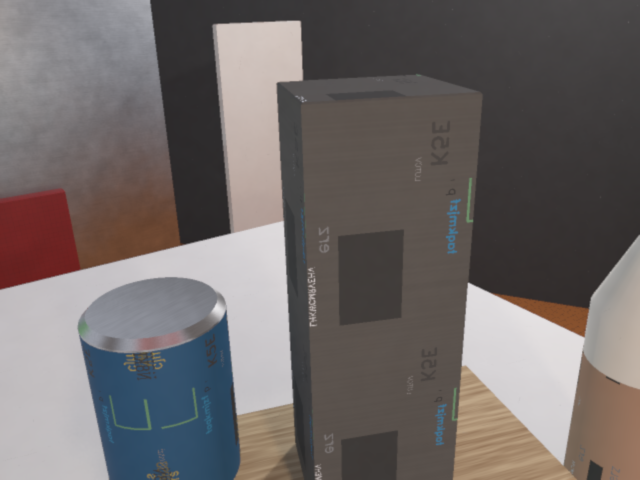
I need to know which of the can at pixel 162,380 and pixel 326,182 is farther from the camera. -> the can at pixel 162,380
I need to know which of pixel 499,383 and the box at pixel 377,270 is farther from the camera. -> pixel 499,383
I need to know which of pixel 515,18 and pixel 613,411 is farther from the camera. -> pixel 515,18
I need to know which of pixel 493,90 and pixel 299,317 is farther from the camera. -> pixel 493,90
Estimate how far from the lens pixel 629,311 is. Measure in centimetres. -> 35.1 cm
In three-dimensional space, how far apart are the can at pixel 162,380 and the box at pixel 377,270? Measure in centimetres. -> 11.5 cm
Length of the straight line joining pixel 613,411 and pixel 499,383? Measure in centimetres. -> 24.4 cm
